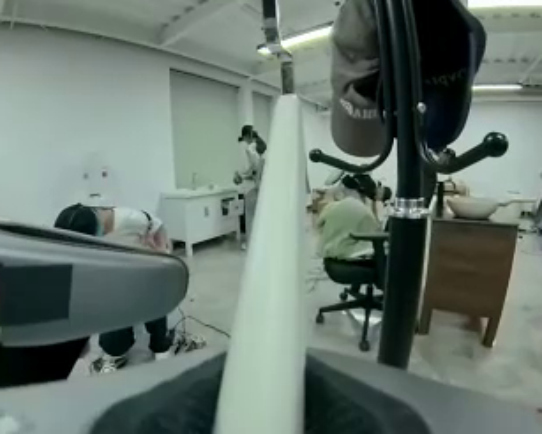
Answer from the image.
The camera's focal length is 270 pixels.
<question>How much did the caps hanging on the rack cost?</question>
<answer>The photo can't tell me what the caps cost.</answer>
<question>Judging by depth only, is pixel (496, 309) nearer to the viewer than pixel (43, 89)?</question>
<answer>Yes</answer>
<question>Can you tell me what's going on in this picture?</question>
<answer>It shows a white-walled room where one person bends over on the left, another stands near a white cabinet at the back, and a third sits in an office chair, with caps hanging on a black rack and a long pale pole up close.</answer>
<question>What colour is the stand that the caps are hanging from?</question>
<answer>The stand is black.</answer>
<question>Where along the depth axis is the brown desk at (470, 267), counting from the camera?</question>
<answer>Looks like 1.29 m.</answer>
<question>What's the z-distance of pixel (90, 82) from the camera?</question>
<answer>Close to 2.50 m.</answer>
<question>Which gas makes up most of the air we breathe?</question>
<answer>Nitrogen.</answer>
